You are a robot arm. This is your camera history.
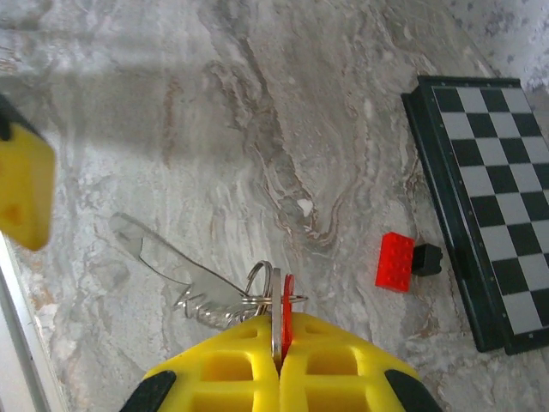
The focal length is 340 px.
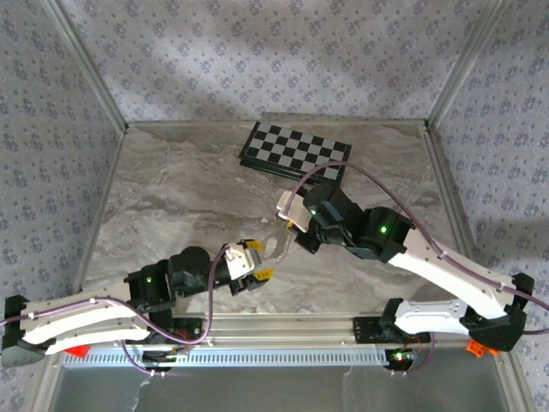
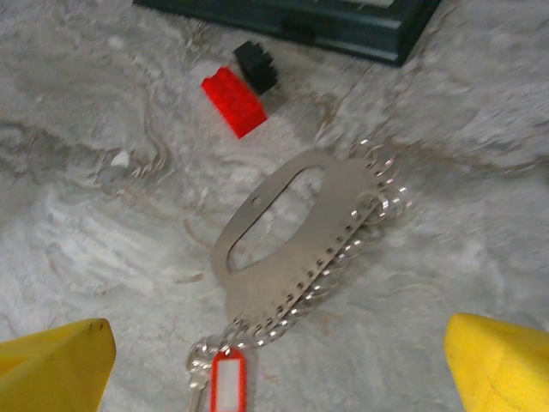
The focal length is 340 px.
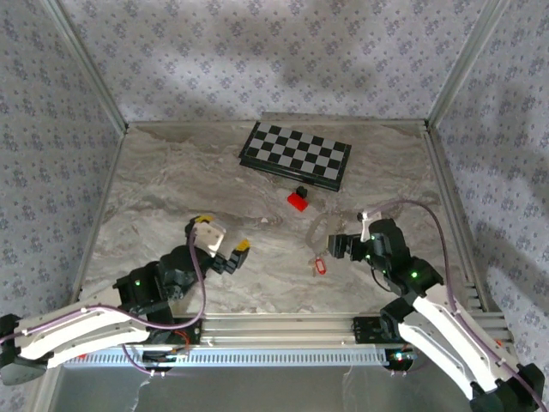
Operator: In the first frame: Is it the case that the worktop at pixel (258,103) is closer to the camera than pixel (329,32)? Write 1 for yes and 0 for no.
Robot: 1
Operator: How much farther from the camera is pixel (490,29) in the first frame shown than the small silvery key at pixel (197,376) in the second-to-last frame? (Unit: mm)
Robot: 334 millimetres.
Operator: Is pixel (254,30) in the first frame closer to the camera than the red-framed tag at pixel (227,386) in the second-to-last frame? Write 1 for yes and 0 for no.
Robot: 0
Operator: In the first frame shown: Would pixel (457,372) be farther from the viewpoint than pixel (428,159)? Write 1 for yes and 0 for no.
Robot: 0
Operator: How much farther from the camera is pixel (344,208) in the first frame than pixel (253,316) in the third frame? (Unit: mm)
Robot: 183 millimetres.
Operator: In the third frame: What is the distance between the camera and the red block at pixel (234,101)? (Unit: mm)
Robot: 281 millimetres.
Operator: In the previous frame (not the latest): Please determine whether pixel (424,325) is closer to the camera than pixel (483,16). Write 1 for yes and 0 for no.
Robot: 1
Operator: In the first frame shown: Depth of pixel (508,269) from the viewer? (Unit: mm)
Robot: 384 millimetres.
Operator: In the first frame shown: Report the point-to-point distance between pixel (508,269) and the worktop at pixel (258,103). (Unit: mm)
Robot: 361 millimetres.
